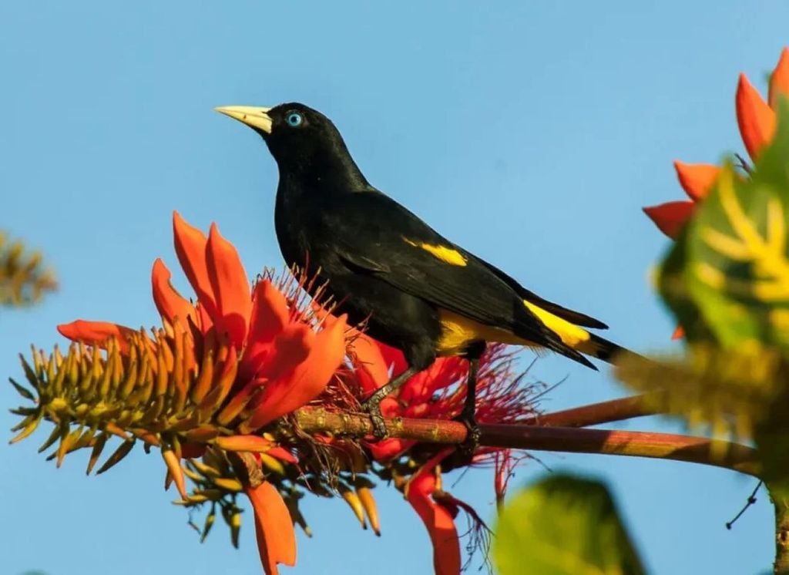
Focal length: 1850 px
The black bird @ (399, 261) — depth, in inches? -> 38 inches
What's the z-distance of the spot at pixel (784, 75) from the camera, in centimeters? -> 49 centimeters
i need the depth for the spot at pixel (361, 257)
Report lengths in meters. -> 0.94 meters
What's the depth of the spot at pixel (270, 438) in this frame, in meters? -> 0.55 meters
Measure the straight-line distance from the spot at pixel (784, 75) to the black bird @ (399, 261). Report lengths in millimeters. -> 482 millimeters
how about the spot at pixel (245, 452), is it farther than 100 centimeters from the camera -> no
